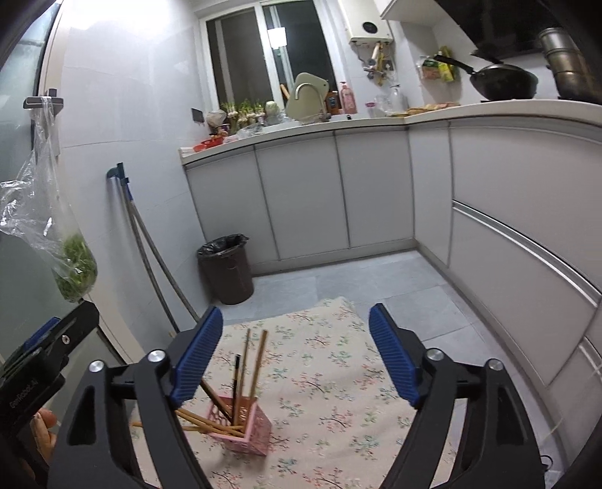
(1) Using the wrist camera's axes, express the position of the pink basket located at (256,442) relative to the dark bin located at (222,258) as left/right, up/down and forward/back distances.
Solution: right by 11.4 inches, then down by 9.1 inches, then back by 31.6 inches
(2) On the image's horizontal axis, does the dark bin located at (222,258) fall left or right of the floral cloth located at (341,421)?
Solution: left
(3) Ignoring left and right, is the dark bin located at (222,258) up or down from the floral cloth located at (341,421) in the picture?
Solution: up
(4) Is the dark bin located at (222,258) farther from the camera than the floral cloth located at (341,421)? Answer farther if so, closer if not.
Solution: farther
